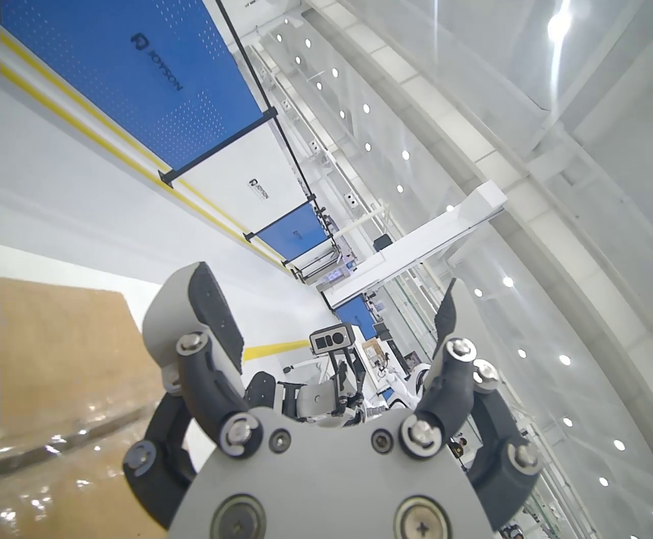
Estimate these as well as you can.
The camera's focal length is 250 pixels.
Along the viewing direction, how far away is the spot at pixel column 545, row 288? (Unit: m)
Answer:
4.79 m
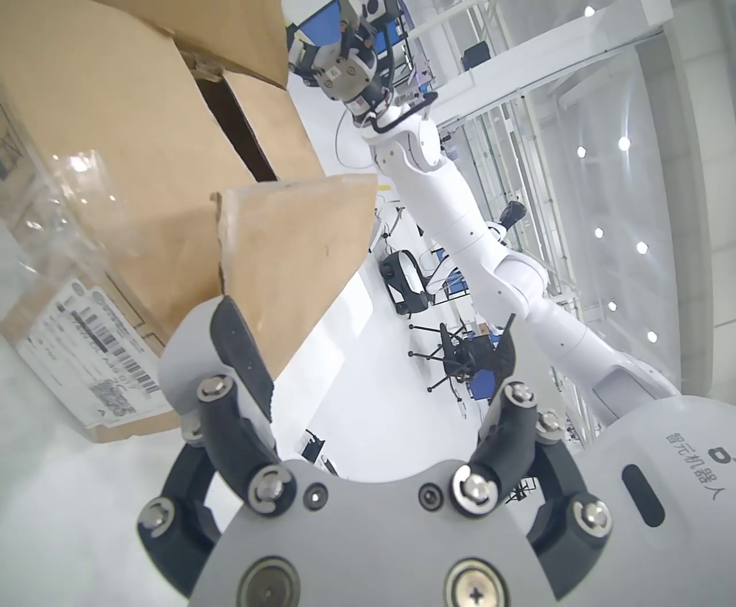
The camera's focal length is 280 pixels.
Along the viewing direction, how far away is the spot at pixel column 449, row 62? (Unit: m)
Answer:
4.68 m
